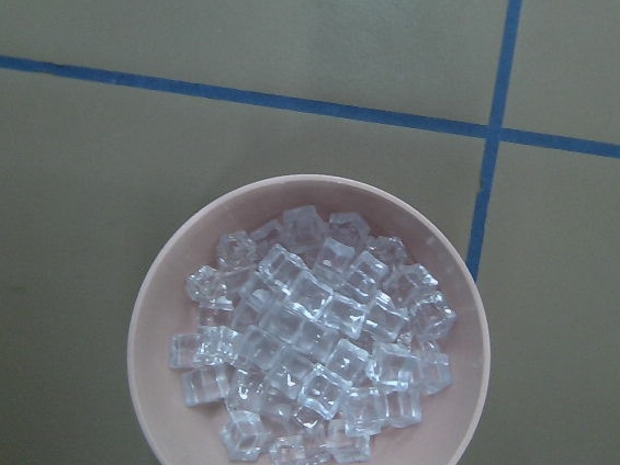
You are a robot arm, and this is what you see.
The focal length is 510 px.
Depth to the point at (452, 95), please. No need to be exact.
approximately 38 cm
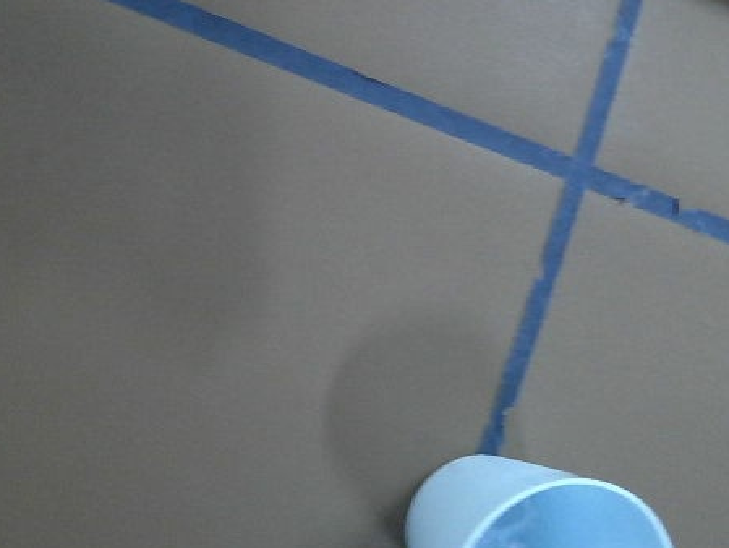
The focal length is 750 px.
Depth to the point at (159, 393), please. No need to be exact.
approximately 28 cm
